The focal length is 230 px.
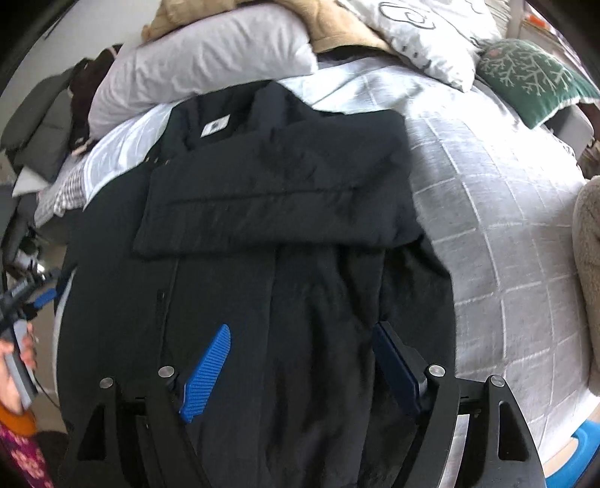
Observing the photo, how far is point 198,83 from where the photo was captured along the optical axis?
42.3 centimetres

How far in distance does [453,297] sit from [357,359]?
12.1 centimetres

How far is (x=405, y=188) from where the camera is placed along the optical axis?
0.236m

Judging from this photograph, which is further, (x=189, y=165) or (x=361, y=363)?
(x=189, y=165)

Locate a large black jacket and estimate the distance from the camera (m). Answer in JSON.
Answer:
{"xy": [277, 210], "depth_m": 0.254}

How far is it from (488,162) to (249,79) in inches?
20.80

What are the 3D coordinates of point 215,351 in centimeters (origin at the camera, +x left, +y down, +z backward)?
(3.9, 4.2, -9.5)

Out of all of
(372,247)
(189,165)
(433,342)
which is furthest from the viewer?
(189,165)

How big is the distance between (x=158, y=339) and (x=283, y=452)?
0.588 ft

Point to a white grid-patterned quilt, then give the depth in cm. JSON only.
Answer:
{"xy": [498, 233], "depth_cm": 20.1}

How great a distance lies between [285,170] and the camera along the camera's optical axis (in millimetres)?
275

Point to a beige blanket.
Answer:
(337, 26)

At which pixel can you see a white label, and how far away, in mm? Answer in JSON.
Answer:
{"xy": [214, 125], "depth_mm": 360}

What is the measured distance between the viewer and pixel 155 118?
0.449 metres

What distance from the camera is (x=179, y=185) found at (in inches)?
11.69

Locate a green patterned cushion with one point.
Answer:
(532,75)

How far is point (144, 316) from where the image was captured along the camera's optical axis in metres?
0.226

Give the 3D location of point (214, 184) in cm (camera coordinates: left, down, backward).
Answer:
(11.6, -9.9, -28.7)

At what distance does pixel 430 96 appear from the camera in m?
0.333

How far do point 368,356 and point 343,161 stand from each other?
21.8cm

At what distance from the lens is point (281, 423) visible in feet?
0.578

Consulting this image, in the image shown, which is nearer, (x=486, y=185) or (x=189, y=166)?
(x=486, y=185)
